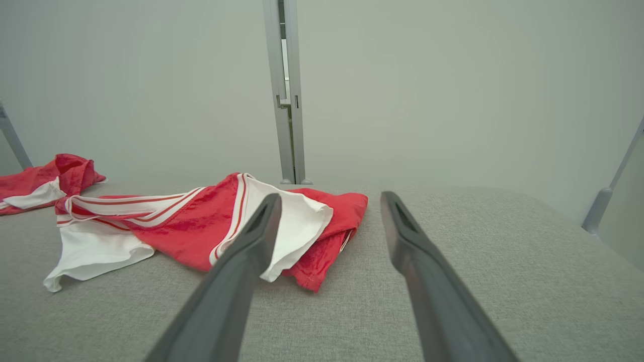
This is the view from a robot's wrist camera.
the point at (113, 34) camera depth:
26.2 inches
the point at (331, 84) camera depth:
26.6 inches
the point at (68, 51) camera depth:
27.2 inches
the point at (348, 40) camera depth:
24.7 inches
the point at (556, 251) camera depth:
12.1 inches
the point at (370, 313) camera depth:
9.1 inches
